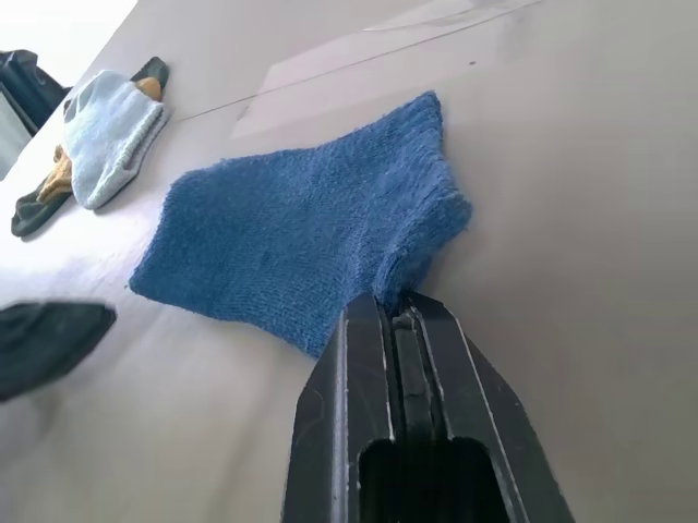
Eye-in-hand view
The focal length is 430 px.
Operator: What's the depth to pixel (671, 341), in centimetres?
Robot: ~8.4 cm
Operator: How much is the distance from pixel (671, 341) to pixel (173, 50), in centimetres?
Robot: ~46.5 cm
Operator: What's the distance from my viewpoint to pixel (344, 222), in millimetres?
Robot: ~133 mm
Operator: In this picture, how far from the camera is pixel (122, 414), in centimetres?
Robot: ~16.8 cm
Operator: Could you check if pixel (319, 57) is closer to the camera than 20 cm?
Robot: no
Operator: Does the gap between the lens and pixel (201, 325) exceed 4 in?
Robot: yes
